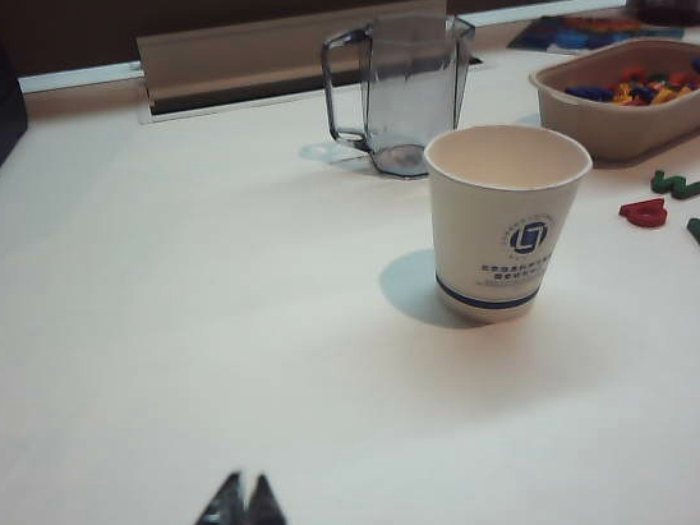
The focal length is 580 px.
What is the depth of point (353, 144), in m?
0.46
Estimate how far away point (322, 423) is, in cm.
26.5
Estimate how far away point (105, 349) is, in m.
0.32
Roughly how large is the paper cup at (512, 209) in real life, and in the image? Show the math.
Real size ≈ 10.1 cm
Edge pixels: (505, 124), (522, 312)
Size in the image = √((522 − 505)² + (312 − 124)²) = 189 px
